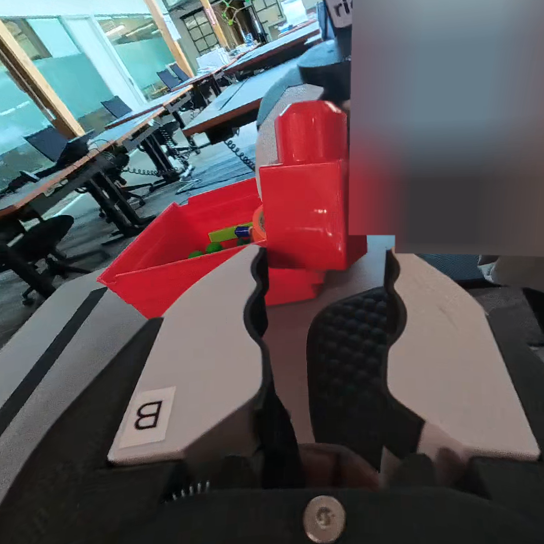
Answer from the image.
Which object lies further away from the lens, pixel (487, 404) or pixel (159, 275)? Pixel (159, 275).
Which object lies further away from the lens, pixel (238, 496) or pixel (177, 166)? Pixel (177, 166).
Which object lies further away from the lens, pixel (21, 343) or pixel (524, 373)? Pixel (21, 343).
